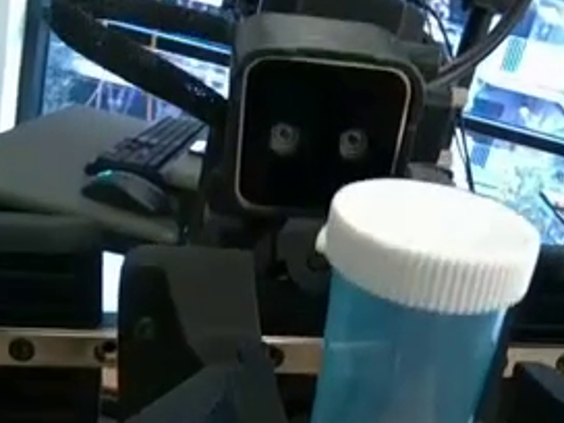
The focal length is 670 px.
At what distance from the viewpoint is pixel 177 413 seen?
84 mm

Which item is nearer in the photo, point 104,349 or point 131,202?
point 104,349

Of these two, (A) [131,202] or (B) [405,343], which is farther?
(A) [131,202]

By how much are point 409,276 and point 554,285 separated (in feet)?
0.365

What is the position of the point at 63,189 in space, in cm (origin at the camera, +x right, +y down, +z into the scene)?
(-29.5, -2.7, 93.3)

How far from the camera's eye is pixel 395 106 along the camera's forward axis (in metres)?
0.187

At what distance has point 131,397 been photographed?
156mm

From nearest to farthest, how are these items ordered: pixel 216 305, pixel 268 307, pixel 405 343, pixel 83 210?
pixel 405 343 → pixel 216 305 → pixel 268 307 → pixel 83 210

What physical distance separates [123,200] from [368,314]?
2.901ft

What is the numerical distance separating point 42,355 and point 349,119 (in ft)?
0.327

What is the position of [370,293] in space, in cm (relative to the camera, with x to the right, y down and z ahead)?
(1.1, 1.0, 8.3)

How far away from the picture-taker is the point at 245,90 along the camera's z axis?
0.587 feet

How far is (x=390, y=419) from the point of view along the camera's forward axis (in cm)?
8.8

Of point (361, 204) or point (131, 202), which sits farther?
point (131, 202)

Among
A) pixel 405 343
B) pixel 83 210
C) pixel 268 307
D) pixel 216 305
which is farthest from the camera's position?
pixel 83 210

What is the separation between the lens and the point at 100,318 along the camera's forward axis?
0.160m

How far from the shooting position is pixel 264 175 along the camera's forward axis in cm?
19.0

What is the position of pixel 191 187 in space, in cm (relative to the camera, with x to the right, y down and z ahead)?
(-12.7, -3.2, 97.9)

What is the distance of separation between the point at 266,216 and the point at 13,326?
0.237 ft

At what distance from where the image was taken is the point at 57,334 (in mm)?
156

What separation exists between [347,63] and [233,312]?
0.077 meters

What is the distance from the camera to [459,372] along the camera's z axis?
84mm

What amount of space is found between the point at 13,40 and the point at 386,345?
11.768 feet
